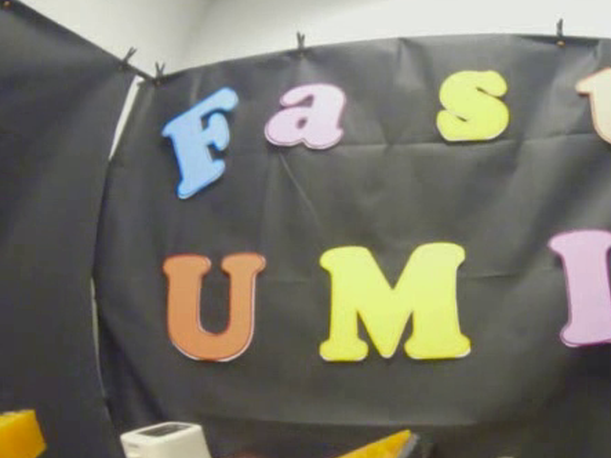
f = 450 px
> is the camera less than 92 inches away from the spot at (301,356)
yes
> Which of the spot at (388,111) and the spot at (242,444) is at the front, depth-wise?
the spot at (242,444)
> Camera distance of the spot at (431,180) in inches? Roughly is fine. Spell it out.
forty-three inches
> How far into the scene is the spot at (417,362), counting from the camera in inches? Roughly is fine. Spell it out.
thirty-seven inches
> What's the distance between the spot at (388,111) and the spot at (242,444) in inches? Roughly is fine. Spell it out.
forty-two inches
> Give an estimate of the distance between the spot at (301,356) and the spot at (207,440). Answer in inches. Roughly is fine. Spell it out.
fifteen inches
